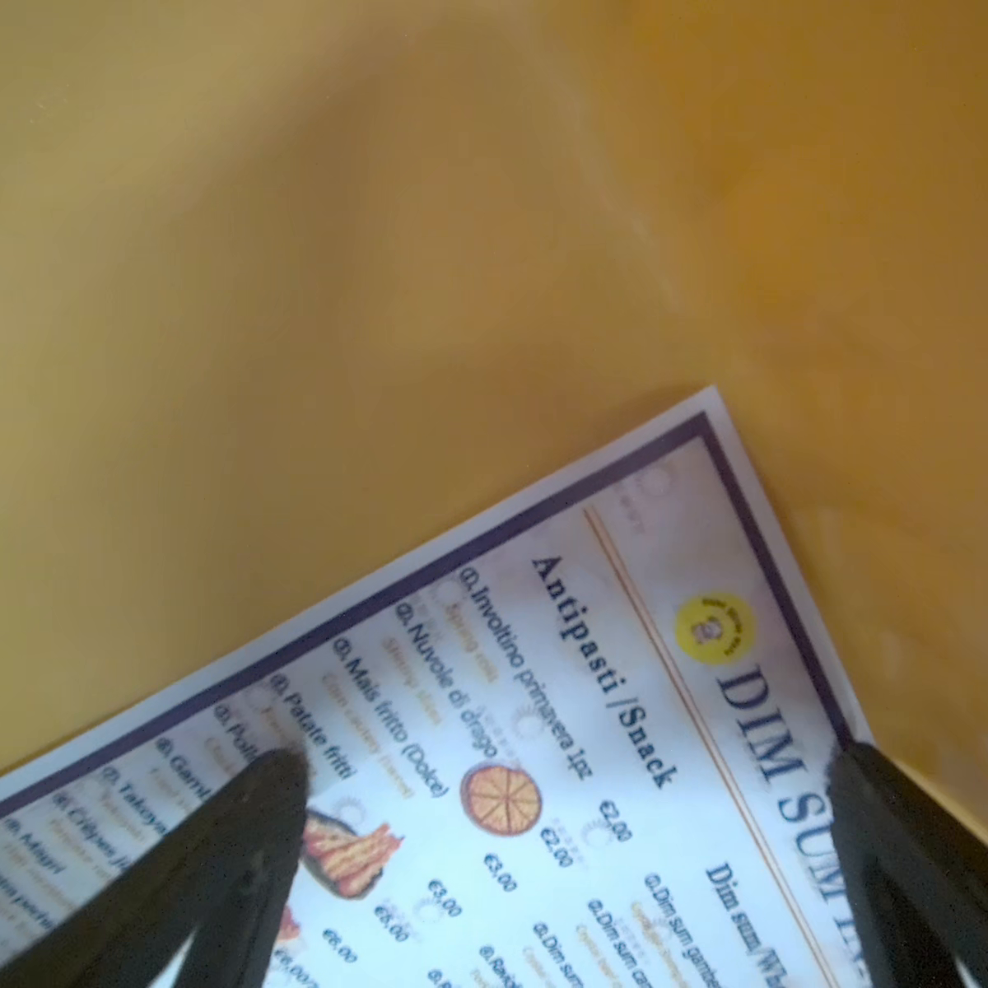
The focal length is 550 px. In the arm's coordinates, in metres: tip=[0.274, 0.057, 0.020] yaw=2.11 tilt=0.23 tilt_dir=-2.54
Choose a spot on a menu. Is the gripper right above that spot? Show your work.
Menu: at (566, 708)
Where the gripper would land: (570, 768)
Error right in the image ≈ 0.000 m
Error up in the image ≈ 0.012 m
Image right, in the arm's axes = (cos(yaw), sin(yaw)) = (cos(2.11), sin(2.11)) = (-0.513, 0.858)
Image up, in the arm's axes = (-sin(yaw), cos(yaw)) = (-0.858, -0.513)
Move = error right · image right + error up · image up = 0.000 · (-0.513, 0.858) + 0.012 · (-0.858, -0.513) = (-0.010, -0.006) m
Target = tip + move = (0.274, 0.057) + (-0.010, -0.006) = (0.264, 0.051) m
Length of the move = √((-0.010)² + (-0.006)²) = 0.012 m
Lined up (within 0.02 m)? 0.012 < 0.02, so yes
